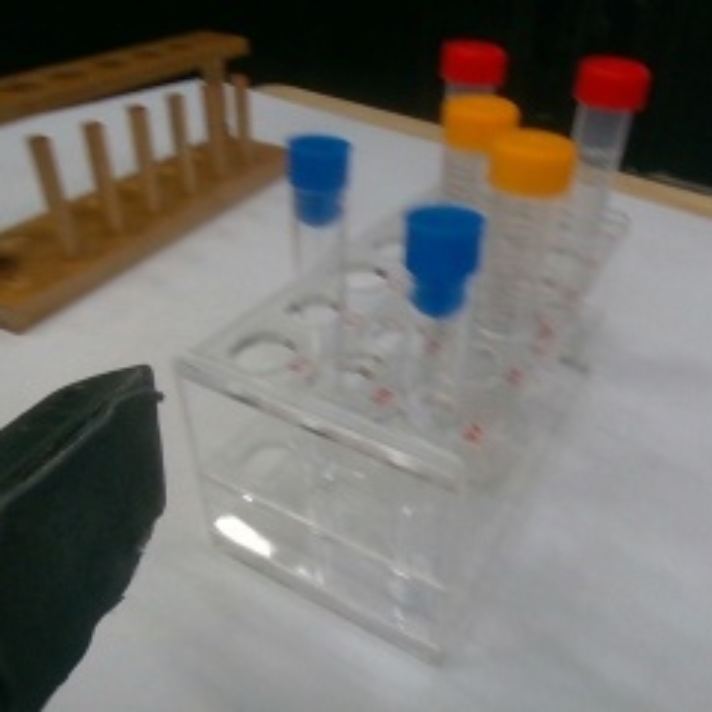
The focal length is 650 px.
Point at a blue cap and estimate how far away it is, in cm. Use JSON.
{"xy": [443, 226], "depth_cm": 12.4}
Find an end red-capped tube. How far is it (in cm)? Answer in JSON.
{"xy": [612, 78], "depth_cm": 19.9}
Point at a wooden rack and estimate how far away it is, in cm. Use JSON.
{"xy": [4, 277], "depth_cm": 30.1}
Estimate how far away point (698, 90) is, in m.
1.942
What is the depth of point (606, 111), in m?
0.204
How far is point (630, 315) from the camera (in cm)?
32.4
